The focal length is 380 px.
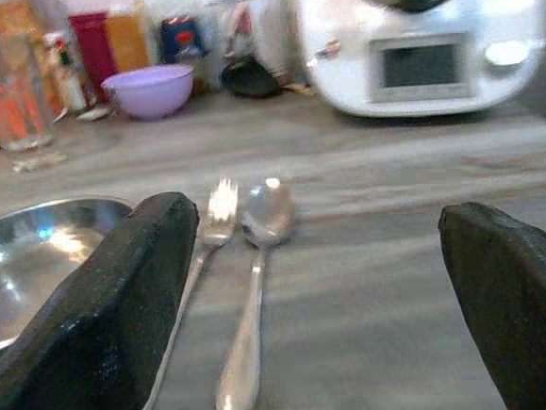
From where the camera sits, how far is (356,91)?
44.7 cm

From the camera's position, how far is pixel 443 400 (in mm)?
168

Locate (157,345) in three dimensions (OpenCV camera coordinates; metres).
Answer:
(-0.023, 0.028, 0.077)

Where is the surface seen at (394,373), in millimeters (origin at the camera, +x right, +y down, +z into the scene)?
(58, 80, 182)

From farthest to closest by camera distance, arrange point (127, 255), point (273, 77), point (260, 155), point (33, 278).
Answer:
point (273, 77), point (260, 155), point (33, 278), point (127, 255)

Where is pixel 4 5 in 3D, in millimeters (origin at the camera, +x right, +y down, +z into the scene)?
(-447, -333, 637)

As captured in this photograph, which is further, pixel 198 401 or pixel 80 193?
pixel 80 193

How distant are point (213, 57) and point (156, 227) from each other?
2.221 ft

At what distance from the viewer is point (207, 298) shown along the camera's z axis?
9.47 inches

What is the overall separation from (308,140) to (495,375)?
1.276 ft

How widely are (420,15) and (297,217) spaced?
1.040 feet

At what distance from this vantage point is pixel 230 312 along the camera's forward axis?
0.228 m

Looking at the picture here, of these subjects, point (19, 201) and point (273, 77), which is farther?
point (273, 77)

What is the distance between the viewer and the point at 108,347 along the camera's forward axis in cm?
6.2

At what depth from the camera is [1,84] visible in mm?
415

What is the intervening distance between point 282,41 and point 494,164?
0.435m

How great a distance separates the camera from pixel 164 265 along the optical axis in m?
0.079

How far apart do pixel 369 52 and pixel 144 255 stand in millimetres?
451

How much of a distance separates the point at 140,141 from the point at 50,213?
241 mm

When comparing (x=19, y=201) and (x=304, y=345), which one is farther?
(x=19, y=201)

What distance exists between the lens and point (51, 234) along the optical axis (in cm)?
29.4

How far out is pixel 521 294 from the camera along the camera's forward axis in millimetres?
69

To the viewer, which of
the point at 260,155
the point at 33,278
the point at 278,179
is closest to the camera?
the point at 33,278
